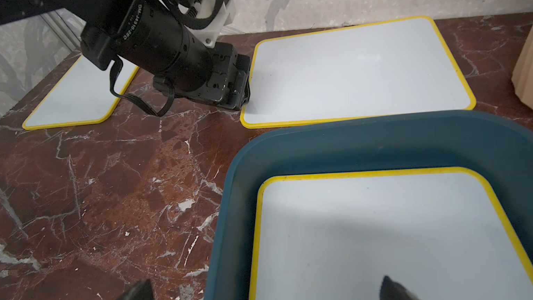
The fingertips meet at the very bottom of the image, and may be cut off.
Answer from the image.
[request] Is the separation between the storage box at <407, 139> and the tool tip below 32 cm?
A: No
B: Yes
[reply] B
